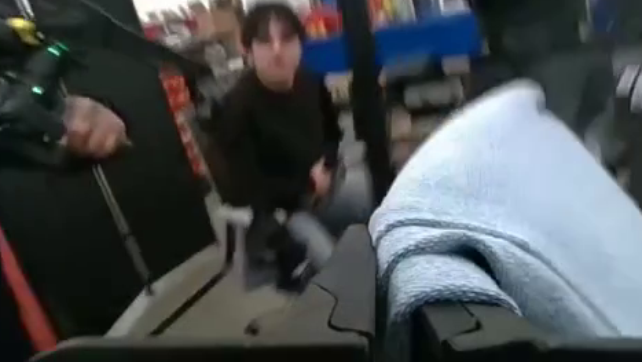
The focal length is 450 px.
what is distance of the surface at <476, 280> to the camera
The surface at <476, 280> sits about 2.9 inches away.
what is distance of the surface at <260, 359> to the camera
The surface at <260, 359> sits about 1.4 inches away.
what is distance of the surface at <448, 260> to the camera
The surface at <448, 260> sits about 3.2 inches away.
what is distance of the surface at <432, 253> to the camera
The surface at <432, 253> sits about 3.4 inches away.
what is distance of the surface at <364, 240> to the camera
The surface at <364, 240> sits about 3.7 inches away.
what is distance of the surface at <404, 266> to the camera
The surface at <404, 266> sits about 3.1 inches away.
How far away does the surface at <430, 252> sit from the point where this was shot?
3.4 inches from the camera.
